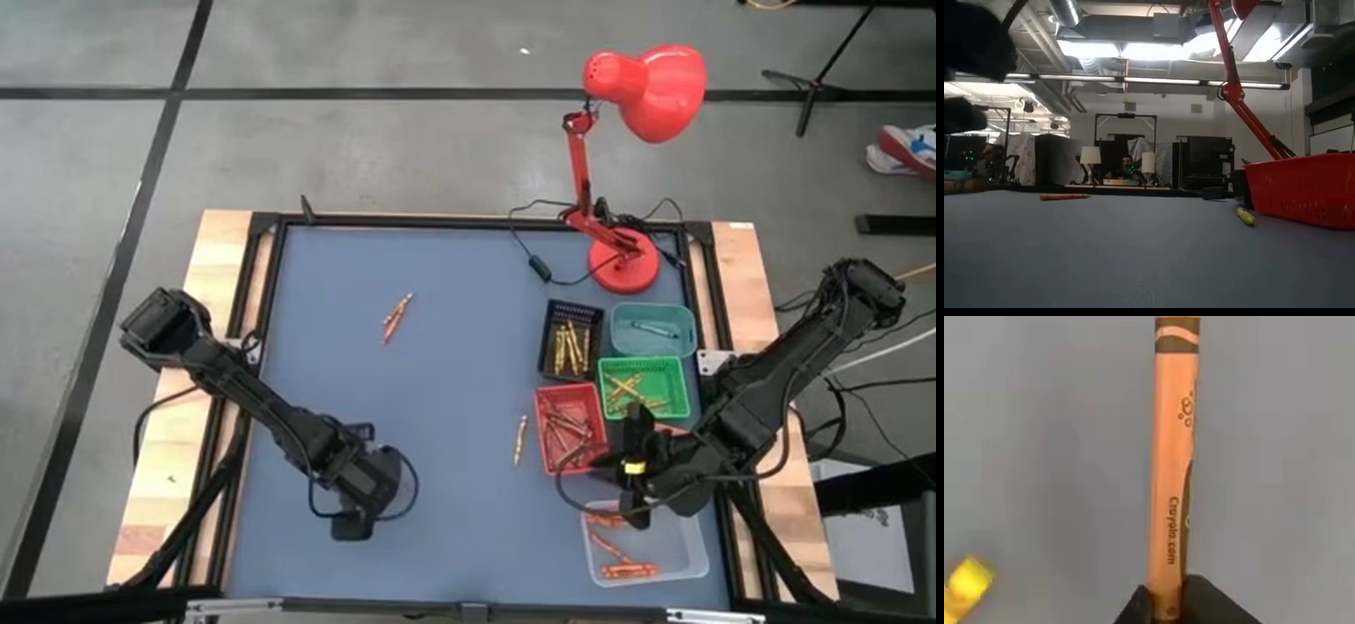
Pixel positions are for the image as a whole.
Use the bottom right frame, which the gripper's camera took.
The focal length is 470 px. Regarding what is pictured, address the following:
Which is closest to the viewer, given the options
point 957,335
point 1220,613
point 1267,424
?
point 1220,613

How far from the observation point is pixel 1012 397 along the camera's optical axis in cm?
11.1

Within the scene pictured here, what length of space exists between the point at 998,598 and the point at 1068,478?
0.035 meters

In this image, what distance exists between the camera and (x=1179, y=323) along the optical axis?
87mm

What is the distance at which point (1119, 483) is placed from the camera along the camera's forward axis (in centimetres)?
11.8

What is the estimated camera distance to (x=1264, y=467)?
0.128 meters

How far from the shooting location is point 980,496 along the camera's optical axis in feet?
0.362

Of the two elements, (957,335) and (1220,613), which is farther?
(957,335)

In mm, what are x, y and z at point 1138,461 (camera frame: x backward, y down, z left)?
(-119, -2, 3)

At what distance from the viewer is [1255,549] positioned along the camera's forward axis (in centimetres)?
12.9

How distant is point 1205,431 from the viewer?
0.405 ft

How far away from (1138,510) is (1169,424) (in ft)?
0.123

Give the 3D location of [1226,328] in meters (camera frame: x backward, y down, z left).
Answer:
(-0.122, -0.035, -0.018)

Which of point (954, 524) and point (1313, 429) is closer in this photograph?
point (954, 524)

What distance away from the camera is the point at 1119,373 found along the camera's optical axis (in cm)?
11.6

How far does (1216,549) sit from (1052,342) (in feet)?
0.218

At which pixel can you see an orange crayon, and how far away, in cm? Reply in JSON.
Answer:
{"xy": [1172, 454], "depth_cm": 8.9}

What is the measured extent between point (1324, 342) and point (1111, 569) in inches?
3.14
